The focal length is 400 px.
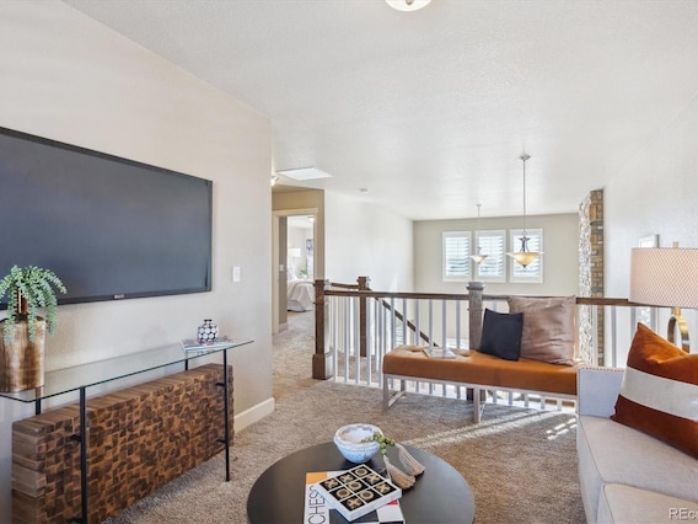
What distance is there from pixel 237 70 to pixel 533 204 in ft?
23.2

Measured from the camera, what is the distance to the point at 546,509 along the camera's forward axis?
2.03 m

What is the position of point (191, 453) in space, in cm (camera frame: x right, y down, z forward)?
(-92, 112, 235)

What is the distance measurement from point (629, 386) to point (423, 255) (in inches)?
365

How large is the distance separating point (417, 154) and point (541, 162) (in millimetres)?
1582

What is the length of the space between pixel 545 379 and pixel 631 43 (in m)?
2.17

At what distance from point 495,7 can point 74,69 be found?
6.95ft

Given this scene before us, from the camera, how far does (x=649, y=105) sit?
3.02 metres

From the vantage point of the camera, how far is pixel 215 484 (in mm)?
2321

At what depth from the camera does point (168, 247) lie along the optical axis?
8.26 feet

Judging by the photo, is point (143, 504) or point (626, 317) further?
point (626, 317)

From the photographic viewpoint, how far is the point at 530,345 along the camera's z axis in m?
3.18

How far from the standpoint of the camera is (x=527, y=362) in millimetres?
3084

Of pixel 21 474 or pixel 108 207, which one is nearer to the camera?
pixel 21 474

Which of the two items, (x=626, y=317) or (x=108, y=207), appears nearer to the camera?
(x=108, y=207)

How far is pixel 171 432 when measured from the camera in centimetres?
223

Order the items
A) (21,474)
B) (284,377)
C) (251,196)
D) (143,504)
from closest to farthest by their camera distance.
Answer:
(21,474) < (143,504) < (251,196) < (284,377)

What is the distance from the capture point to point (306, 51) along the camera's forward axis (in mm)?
2350

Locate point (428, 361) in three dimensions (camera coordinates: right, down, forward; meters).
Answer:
(0.65, 0.81, 3.25)

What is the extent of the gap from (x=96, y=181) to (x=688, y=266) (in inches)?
127

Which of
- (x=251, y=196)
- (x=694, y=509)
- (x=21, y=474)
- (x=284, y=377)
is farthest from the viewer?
(x=284, y=377)

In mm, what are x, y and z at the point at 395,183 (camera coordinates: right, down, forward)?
(701, -1182, 6056)

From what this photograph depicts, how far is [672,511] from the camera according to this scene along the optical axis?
1213 mm
